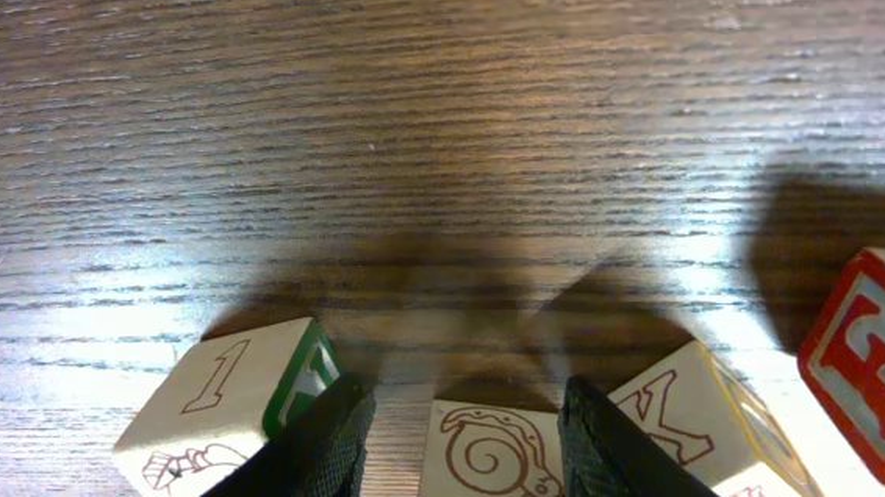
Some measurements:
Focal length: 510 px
Is the block at (881, 350) at a distance of less than 4 inches from the tips of the gripper fingers?

Yep.

Is the pale wooden cube at (687, 402) at a distance of less than 0.8 inches from the tips of the gripper fingers?

Nope.

